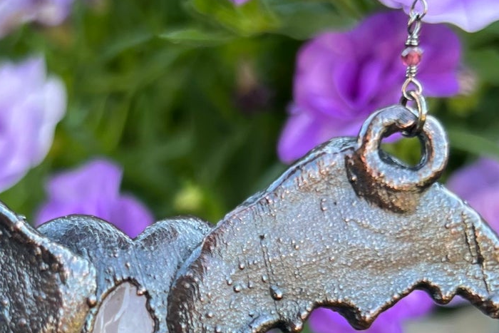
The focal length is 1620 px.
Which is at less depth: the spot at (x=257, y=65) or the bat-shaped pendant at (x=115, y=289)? the bat-shaped pendant at (x=115, y=289)
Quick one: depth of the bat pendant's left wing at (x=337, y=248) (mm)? About 160 mm from the camera.
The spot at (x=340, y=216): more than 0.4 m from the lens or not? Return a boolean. False
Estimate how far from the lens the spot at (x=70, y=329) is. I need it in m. About 0.161 m from the camera.
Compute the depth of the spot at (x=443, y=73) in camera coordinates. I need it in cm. Maybe 18.2 cm.
